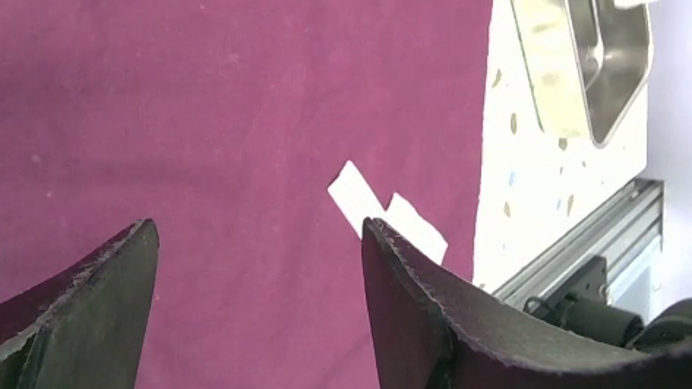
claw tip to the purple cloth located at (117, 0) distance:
13 cm
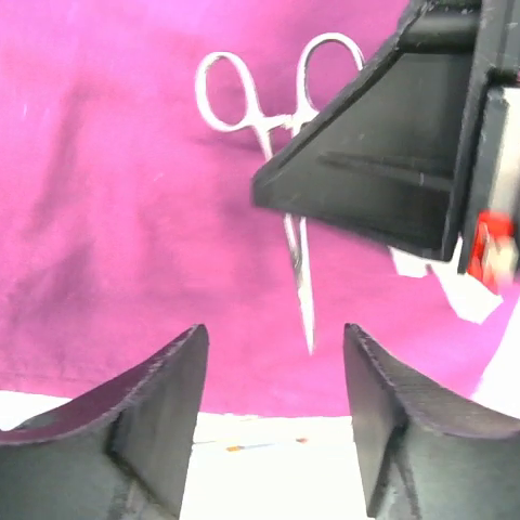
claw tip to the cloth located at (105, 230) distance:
10 cm
